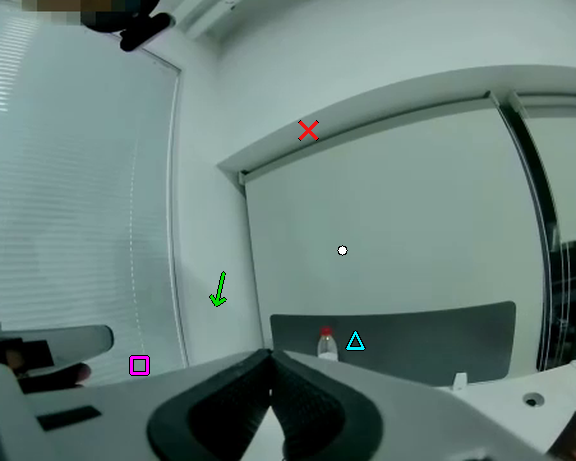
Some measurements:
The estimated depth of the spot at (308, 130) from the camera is 794 mm.
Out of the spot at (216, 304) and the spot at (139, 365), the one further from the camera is the spot at (216, 304).
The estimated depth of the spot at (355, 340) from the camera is 513 mm.
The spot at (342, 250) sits 736 mm from the camera.
